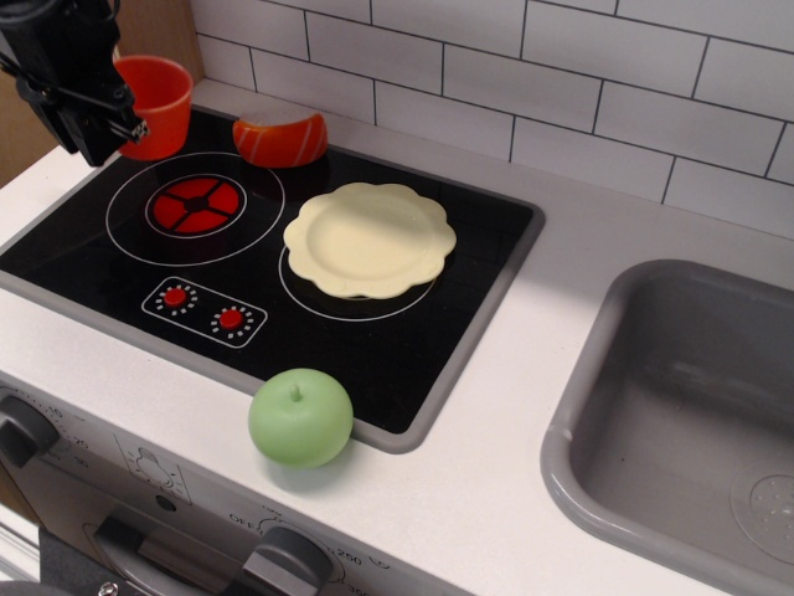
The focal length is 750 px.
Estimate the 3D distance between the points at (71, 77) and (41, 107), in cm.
3.8
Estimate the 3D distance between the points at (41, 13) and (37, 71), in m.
0.040
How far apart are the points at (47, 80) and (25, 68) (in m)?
0.017
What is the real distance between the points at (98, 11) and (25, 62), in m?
0.045
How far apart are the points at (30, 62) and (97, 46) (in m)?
0.033
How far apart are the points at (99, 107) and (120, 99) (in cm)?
1.1
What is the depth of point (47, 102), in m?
0.406
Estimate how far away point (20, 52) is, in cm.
37.1
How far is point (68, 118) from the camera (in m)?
0.396
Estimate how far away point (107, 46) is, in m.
0.392
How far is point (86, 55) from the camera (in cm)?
38.3
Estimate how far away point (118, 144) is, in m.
0.435
